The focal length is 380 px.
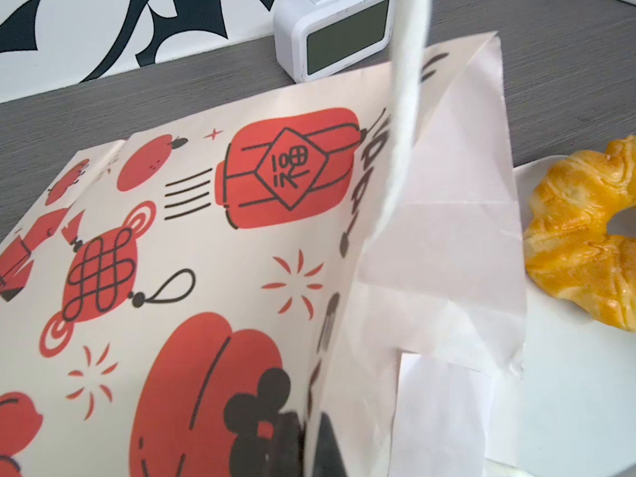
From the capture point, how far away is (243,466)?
0.117m

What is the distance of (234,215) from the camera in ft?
0.519

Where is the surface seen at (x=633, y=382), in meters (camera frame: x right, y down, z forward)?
(0.221, 0.094, 0.282)

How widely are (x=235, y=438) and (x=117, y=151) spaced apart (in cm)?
18.8

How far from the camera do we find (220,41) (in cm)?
48.7

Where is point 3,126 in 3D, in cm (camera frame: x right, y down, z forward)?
(-34.3, -11.5, 39.1)

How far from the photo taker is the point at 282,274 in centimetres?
13.7

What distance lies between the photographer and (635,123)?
40.5 centimetres

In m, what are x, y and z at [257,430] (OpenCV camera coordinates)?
(-0.019, 0.055, 0.120)

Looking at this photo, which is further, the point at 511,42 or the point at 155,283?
the point at 511,42

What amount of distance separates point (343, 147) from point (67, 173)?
209 millimetres

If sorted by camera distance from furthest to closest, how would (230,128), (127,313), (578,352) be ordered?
(578,352) → (230,128) → (127,313)

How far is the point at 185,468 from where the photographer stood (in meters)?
0.123

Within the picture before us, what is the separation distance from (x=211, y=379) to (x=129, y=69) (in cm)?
46.6

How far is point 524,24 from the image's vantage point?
0.487 meters

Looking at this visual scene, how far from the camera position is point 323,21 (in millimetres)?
371

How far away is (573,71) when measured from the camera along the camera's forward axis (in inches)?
17.45

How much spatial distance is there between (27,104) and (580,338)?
578 millimetres

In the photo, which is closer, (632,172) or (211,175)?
(211,175)

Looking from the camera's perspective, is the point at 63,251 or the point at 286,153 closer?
the point at 286,153

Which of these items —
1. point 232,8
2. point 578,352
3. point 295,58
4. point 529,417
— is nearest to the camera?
point 529,417

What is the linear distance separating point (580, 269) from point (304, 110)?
0.237 meters
